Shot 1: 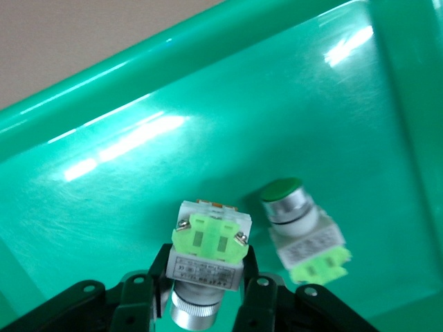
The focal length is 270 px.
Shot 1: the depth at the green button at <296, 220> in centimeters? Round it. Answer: I'd say 15 centimetres.
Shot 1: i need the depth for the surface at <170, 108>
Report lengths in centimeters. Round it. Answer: Estimated at 16 centimetres.
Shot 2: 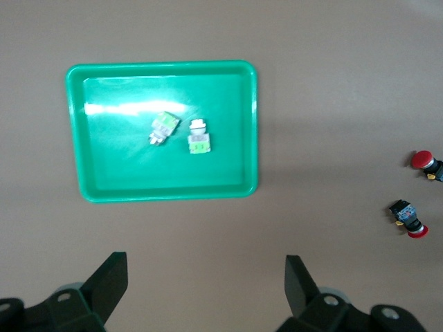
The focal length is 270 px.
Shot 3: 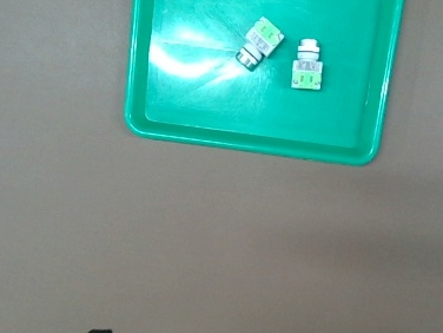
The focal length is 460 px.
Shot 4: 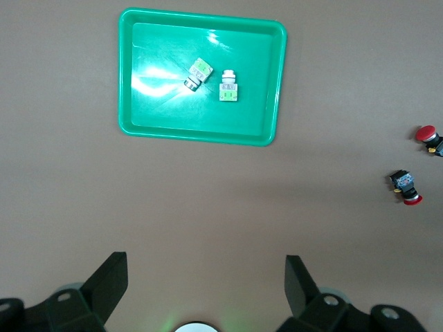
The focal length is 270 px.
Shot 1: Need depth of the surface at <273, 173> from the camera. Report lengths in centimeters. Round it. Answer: Somewhere near 17 centimetres.
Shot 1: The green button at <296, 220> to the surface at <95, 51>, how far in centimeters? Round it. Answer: 15 centimetres
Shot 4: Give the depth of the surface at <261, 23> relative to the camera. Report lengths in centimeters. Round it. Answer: The depth is 53 centimetres.
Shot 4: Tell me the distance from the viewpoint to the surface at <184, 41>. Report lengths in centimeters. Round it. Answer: 56 centimetres, roughly.
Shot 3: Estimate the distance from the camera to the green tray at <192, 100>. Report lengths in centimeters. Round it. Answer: Close to 63 centimetres.
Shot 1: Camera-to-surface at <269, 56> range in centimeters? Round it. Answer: About 16 centimetres from the camera.
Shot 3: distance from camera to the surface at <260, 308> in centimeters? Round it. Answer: Its depth is about 66 centimetres.
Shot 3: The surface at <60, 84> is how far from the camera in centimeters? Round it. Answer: Estimated at 65 centimetres.
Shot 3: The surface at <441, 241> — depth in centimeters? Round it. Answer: I'd say 62 centimetres.
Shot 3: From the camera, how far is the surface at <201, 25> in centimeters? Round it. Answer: Maybe 62 centimetres.
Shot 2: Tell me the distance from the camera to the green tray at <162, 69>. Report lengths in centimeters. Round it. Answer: About 47 centimetres from the camera.
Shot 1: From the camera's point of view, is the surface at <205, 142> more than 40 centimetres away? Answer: no
